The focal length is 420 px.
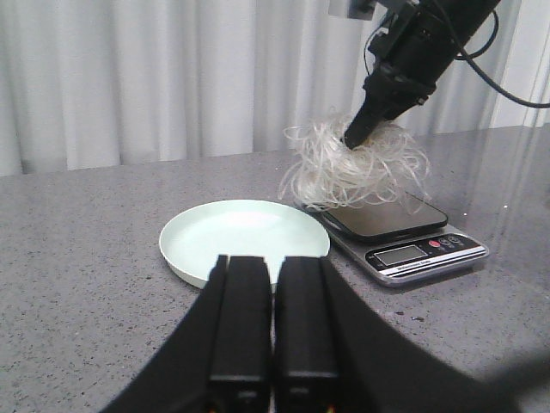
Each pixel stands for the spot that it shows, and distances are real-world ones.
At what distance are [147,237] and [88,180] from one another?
21.5 cm

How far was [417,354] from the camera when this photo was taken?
71mm

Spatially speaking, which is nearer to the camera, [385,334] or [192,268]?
[385,334]

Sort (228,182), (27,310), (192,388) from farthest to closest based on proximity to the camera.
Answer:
(228,182) > (27,310) > (192,388)

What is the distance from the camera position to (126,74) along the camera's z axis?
69.1 cm

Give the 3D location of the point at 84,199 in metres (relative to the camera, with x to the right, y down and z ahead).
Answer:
(-0.262, 0.016, 0.581)

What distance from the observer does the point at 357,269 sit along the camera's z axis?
44.6 centimetres

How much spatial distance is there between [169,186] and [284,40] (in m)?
0.359

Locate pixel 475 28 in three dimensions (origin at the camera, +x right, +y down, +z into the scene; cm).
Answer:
(17.2, -13.6, 36.6)

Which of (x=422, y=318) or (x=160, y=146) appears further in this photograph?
(x=160, y=146)

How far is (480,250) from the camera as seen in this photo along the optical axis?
1.509 feet

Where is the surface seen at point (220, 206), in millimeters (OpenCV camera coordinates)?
(-70, 24, 535)

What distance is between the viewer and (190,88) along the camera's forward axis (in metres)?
0.752

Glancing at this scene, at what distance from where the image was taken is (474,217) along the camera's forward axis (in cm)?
58.8

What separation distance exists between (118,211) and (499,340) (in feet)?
1.473

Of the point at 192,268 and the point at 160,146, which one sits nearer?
the point at 192,268

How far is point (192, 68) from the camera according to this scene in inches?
29.22

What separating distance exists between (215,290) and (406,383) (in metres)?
0.045

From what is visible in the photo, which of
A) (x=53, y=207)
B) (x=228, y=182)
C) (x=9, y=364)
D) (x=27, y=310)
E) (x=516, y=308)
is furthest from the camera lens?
(x=228, y=182)

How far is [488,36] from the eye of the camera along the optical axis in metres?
0.987

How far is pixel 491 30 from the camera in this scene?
0.983m

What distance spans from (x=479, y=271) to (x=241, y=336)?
17.56 inches
